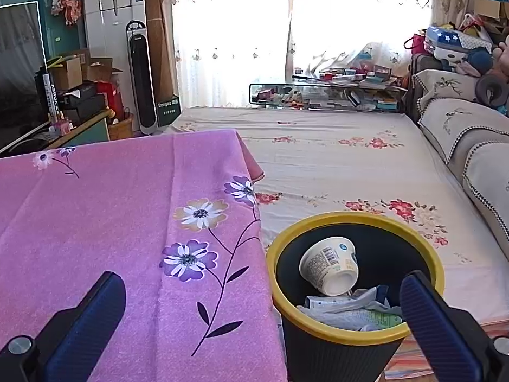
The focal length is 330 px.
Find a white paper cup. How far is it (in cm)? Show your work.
Location: (329, 267)
Endpoints: (299, 271), (356, 262)
Apparent span = sqrt((356 - 299)**2 + (271 - 262)**2) = 58 px
Physical span ~ 8.7 cm
Distance = focal length * physical span / apparent span = 330 * 8.7 / 58 = 49.5 cm
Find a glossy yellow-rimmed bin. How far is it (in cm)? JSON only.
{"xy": [333, 364], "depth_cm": 37.9}
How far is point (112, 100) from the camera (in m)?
2.320
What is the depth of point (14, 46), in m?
1.504
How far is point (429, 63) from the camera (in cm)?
210.2
